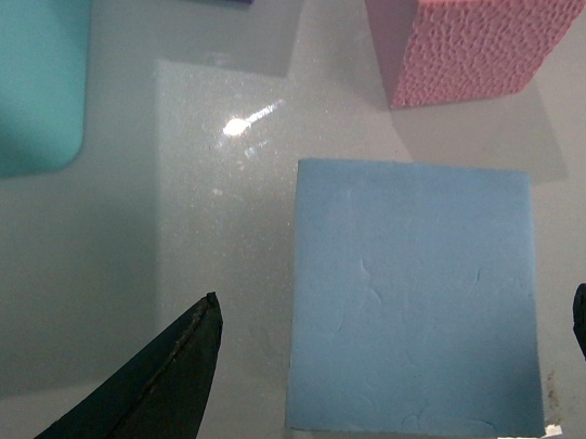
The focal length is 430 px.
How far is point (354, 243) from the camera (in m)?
0.097
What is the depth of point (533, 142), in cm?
18.2
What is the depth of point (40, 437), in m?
0.062
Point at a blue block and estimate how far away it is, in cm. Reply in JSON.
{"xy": [414, 258], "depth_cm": 9.7}
